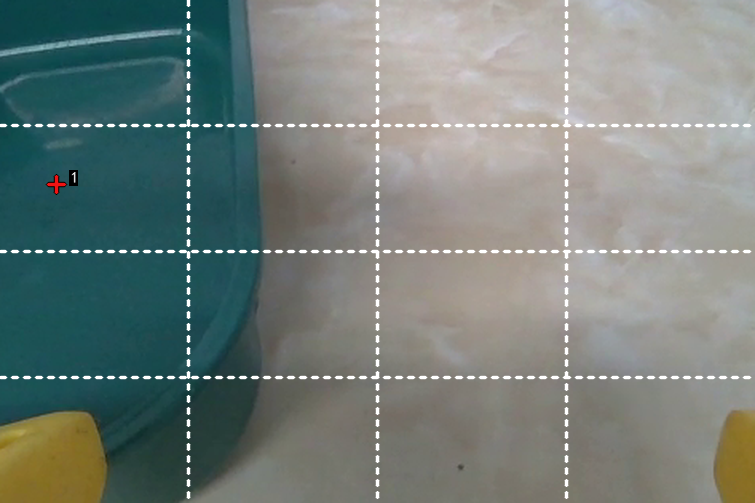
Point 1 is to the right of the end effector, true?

no

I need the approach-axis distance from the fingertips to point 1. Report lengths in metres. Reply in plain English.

0.150 m in the pointing direction.

